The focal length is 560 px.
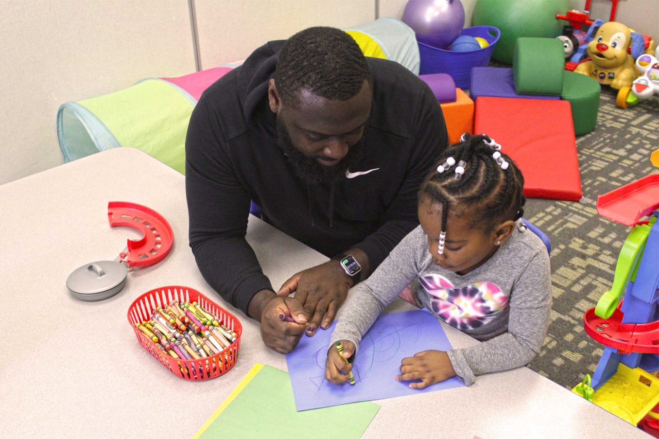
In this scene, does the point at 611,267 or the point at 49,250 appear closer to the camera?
the point at 49,250

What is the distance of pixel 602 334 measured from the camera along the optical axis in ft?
3.45

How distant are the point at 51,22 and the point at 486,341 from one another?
190cm

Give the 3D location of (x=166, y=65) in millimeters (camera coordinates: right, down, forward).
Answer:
(-723, -683, 2455)

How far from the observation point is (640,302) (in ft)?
3.47

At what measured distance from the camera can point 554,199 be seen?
2.57 meters

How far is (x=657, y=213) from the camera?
100 centimetres

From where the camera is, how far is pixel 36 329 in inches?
40.6

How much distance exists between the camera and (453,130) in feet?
9.56

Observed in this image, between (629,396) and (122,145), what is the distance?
1559 millimetres

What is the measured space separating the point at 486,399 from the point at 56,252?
36.8 inches

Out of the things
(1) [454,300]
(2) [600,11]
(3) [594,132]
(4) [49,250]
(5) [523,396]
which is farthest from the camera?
(2) [600,11]

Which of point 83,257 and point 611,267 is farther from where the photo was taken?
point 611,267

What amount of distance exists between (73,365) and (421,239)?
0.66 metres

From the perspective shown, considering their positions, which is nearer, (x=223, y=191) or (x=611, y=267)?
(x=223, y=191)

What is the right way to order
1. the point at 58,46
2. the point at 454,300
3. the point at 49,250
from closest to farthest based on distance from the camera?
the point at 454,300, the point at 49,250, the point at 58,46

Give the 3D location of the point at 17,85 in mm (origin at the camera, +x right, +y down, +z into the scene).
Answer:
(-1128, -484, 2008)

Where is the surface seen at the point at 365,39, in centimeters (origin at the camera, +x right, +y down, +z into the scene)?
(18, -92, 285)

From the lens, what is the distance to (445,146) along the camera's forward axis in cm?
123

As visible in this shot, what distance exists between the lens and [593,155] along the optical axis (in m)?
2.95

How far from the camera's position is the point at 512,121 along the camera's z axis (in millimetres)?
2846

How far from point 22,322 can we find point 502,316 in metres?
0.91

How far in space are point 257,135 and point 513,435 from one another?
2.39 ft
